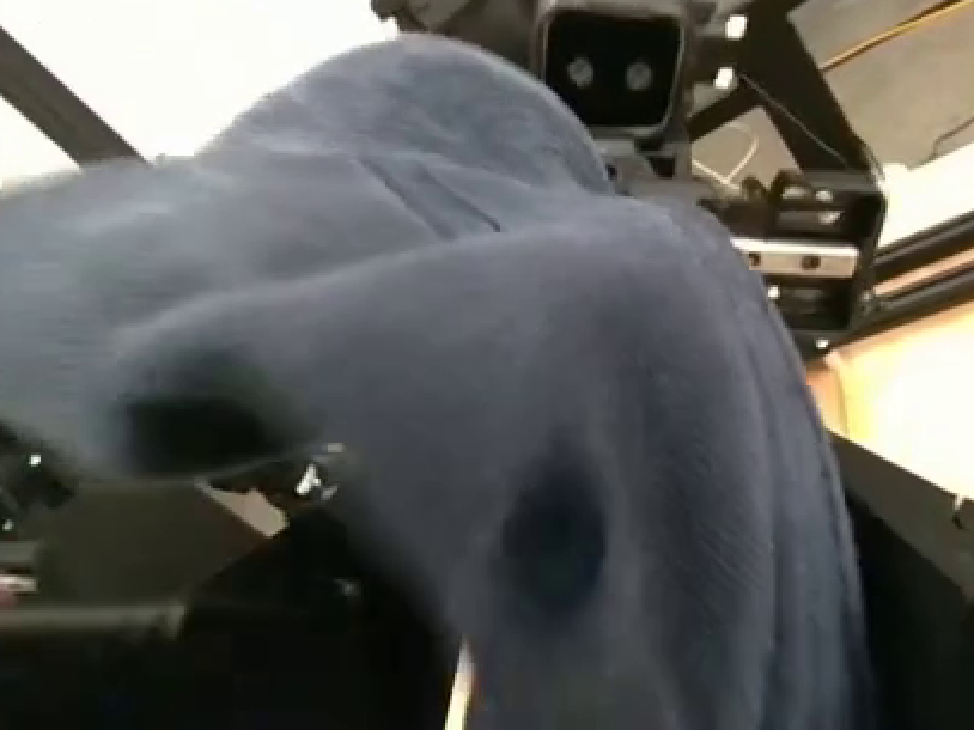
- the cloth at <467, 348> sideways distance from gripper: left by 2 cm
